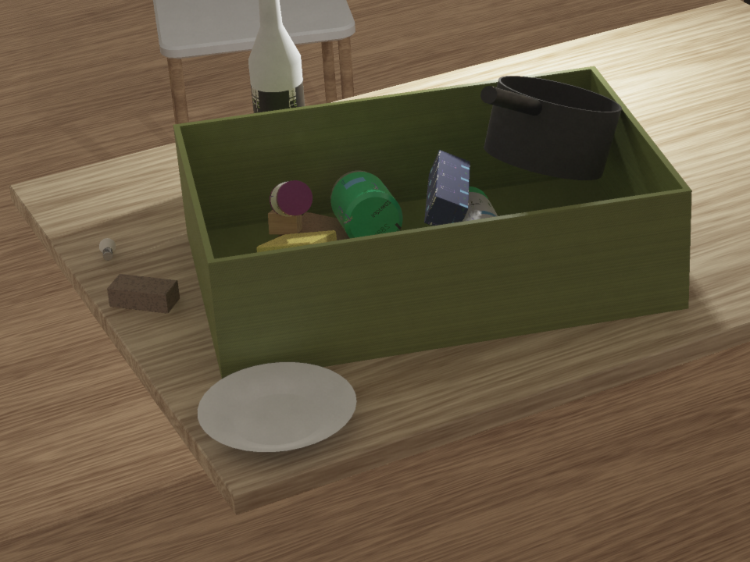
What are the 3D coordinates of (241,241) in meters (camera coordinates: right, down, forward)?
(-0.187, -0.055, 2.569)

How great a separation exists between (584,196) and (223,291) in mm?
652

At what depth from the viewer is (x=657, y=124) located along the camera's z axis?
9.244 feet

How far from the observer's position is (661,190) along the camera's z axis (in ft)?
7.740

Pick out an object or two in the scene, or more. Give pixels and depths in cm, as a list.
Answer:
- plate (276, 407): 220.5 cm
- pot (550, 127): 239.9 cm

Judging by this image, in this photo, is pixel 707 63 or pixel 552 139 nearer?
pixel 552 139

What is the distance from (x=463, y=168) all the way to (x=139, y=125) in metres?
2.463

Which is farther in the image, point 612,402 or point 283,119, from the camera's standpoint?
point 612,402

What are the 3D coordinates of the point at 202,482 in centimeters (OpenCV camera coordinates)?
(-32.1, 37.6, 343.1)

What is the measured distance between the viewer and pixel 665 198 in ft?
7.421

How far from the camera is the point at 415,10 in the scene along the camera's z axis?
17.658 ft

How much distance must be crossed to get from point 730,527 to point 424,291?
3.910 ft

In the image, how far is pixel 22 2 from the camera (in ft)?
18.471

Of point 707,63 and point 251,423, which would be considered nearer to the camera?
point 251,423

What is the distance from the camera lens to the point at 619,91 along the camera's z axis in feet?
9.608

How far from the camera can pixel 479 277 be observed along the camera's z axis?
2264 millimetres

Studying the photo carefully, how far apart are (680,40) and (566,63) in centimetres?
20.8

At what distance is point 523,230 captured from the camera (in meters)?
2.244
